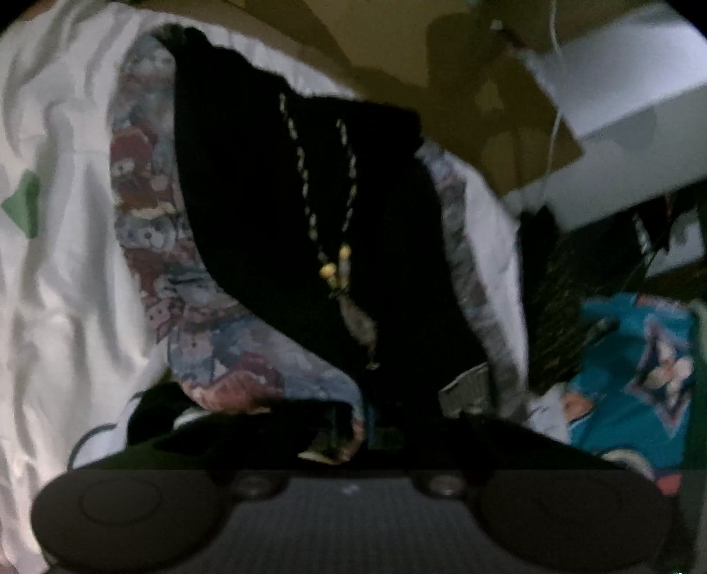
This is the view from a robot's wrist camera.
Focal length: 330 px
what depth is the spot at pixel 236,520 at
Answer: 49 mm
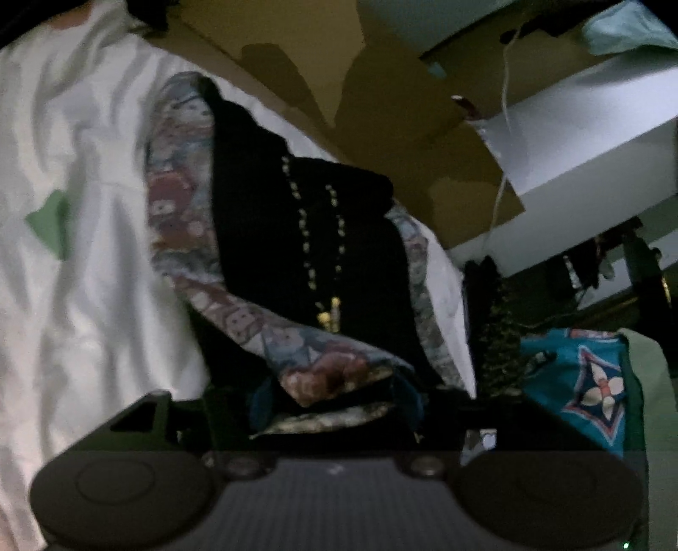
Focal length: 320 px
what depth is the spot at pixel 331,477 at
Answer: 57 mm
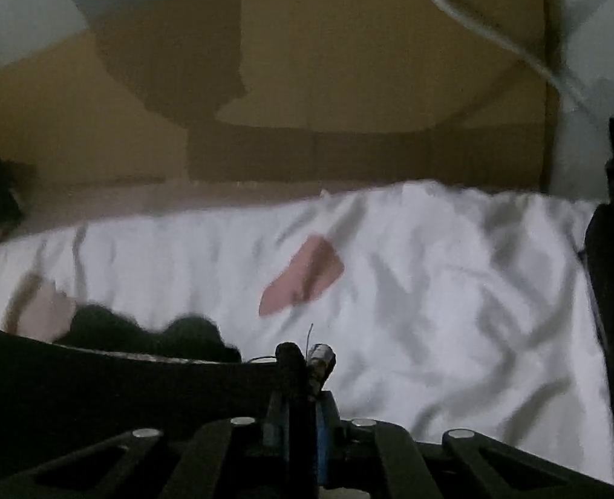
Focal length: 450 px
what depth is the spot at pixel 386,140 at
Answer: 413 mm
